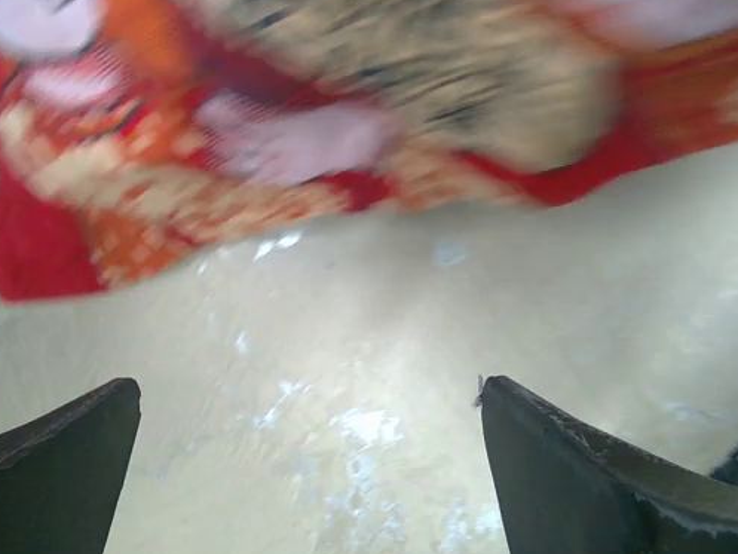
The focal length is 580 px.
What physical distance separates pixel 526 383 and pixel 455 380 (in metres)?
0.039

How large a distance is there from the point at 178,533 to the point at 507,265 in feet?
0.882

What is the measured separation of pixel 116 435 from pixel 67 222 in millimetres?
250

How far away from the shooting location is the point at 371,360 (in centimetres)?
33.5

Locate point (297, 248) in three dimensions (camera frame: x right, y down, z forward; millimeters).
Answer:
(-42, -16, 339)

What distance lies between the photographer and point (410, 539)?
1.112 ft

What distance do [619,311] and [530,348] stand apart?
1.96 inches

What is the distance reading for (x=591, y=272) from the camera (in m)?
0.312

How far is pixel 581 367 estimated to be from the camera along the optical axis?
12.45 inches

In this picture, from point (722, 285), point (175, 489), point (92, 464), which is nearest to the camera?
point (92, 464)

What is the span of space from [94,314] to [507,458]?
1.036 ft

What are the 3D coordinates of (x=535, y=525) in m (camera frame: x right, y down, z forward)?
(0.032, 0.048, 0.111)

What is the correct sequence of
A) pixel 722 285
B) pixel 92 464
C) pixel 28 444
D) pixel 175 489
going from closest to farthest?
pixel 28 444 < pixel 92 464 < pixel 722 285 < pixel 175 489

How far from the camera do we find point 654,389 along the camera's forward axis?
311mm

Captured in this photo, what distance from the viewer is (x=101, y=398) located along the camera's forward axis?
0.124 meters

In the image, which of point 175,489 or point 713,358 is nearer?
point 713,358

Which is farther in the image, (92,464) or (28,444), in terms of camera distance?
(92,464)

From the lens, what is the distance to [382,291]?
1.088 ft

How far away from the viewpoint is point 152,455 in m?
0.365

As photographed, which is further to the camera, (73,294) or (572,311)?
(73,294)

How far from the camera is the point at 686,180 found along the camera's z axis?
30.2 centimetres

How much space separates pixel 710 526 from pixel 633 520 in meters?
0.016

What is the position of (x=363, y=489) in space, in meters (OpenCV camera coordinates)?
(-0.004, 0.127, 0.341)
